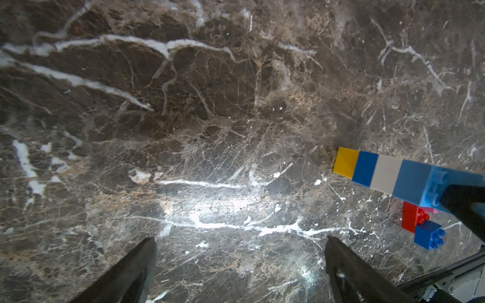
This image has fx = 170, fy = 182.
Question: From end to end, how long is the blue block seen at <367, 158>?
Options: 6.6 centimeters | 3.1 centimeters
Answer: 3.1 centimeters

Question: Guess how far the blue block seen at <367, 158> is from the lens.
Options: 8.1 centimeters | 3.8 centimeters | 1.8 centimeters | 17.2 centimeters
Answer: 17.2 centimeters

